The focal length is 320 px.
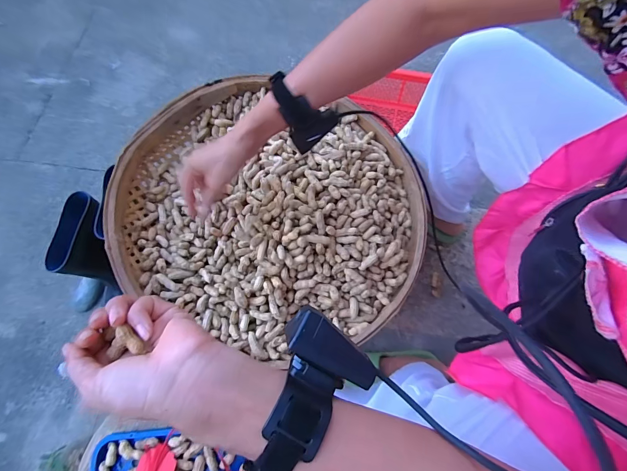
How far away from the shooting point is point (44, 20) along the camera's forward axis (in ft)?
4.63

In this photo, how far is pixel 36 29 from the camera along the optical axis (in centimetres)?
139.8

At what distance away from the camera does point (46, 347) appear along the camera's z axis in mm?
839

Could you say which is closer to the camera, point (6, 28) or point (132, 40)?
point (132, 40)

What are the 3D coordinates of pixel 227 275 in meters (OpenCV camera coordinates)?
(-0.142, 0.066, 0.533)

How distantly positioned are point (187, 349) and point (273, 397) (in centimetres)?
6.4

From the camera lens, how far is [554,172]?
0.40 m

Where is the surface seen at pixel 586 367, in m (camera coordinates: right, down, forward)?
(0.301, 0.145, 0.355)

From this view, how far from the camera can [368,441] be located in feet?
0.70

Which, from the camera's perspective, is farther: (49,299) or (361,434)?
(49,299)

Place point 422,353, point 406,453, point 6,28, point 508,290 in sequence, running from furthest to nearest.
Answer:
1. point 6,28
2. point 422,353
3. point 508,290
4. point 406,453

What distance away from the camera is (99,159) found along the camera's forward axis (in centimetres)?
105.6

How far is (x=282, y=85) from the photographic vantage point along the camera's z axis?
37.3 centimetres

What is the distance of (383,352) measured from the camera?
2.333 feet

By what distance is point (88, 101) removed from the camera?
1.19 meters

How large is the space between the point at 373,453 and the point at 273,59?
1.22 meters

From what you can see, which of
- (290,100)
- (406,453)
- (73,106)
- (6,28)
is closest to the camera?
(406,453)

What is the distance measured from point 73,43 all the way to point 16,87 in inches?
11.06

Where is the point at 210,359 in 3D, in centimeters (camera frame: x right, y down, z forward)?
(-6.6, 8.0, 21.0)

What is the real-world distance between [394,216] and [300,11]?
41.39 inches

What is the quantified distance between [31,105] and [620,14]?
1641 millimetres

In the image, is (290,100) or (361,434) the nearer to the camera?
(361,434)

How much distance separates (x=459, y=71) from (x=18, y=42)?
6.187ft
